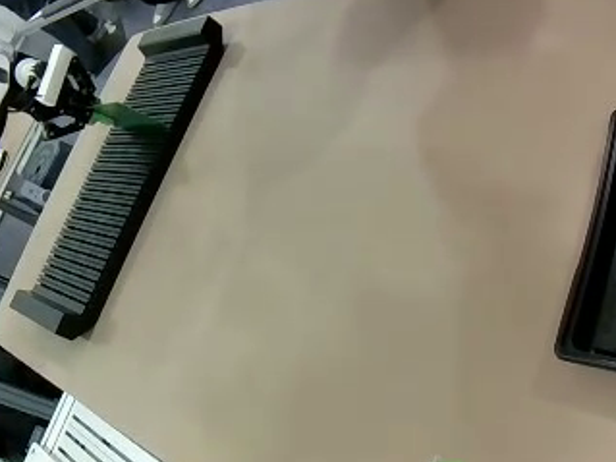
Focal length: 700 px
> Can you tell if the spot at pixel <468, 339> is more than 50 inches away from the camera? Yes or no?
No
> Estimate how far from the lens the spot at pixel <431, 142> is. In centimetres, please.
Around 62.8 centimetres
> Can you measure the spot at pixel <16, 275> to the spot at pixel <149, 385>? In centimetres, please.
Around 45.4 centimetres
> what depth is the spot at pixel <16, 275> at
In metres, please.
Around 1.061 metres
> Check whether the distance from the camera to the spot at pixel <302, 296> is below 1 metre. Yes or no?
Yes
